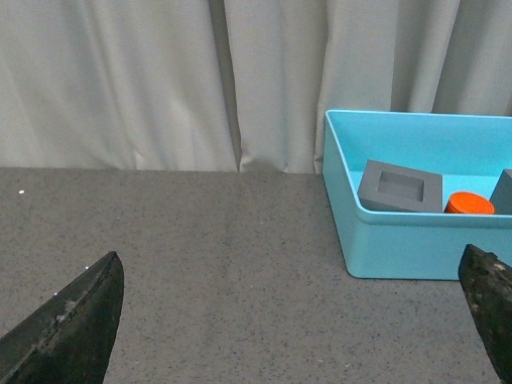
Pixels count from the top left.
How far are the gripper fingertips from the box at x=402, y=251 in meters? The distance separating the box at x=402, y=251 from the fingertips is 0.358 metres.
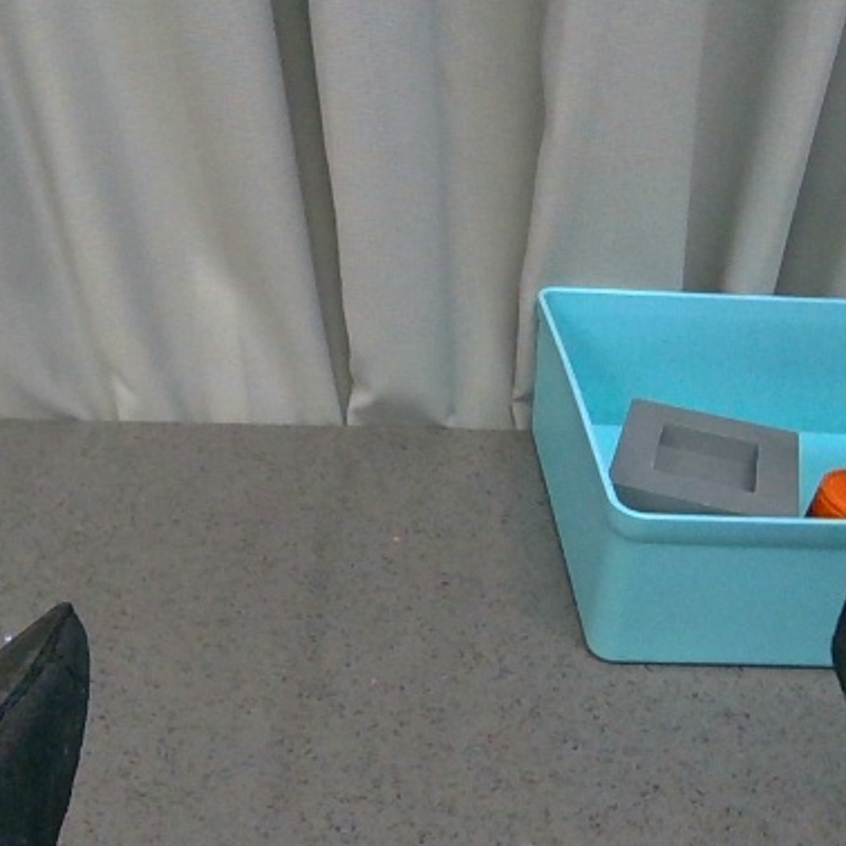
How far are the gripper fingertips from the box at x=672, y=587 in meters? The distance separating the box at x=672, y=587 from the fingertips is 0.343 metres.
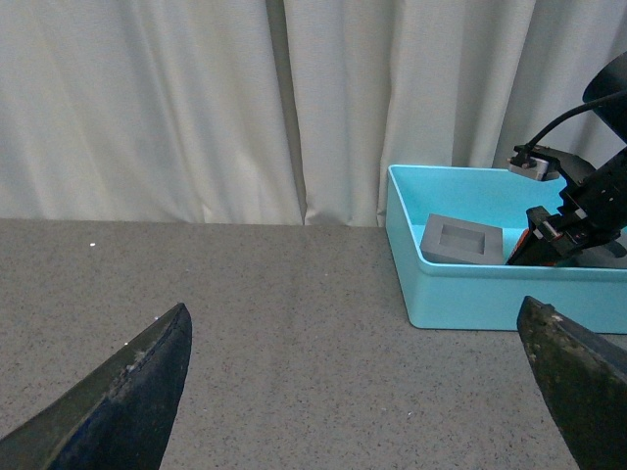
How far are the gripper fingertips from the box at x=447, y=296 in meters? The distance separating the box at x=447, y=296 from the fingertips is 0.343 metres.
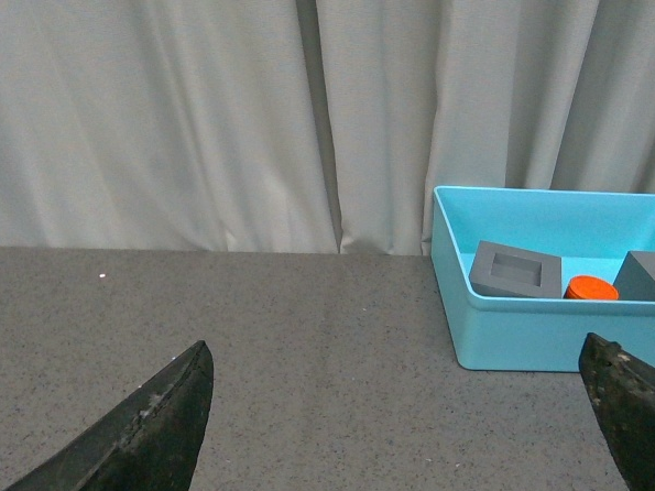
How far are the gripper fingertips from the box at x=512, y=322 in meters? The distance separating the box at x=512, y=322 from the fingertips is 0.336 metres.
